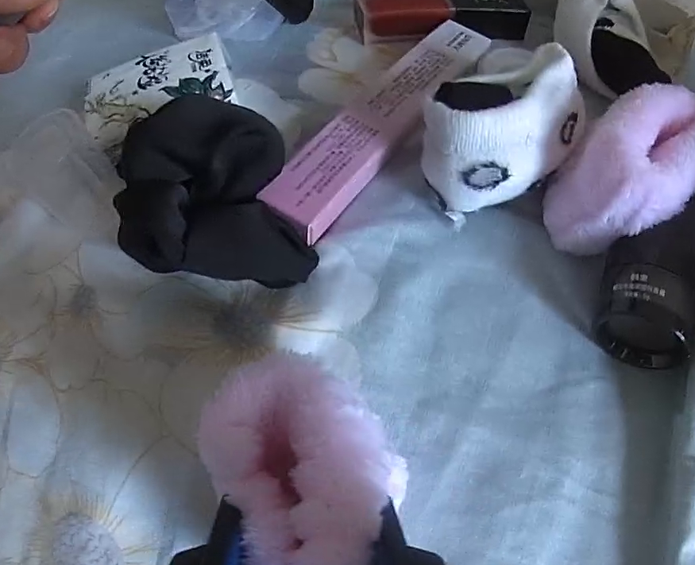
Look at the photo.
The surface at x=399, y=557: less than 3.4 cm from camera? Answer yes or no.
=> no
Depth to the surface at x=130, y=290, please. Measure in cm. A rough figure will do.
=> 16 cm
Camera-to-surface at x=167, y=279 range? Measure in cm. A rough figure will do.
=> 16 cm
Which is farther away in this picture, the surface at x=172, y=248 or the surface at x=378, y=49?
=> the surface at x=378, y=49
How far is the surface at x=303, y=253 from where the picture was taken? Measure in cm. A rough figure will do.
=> 15 cm
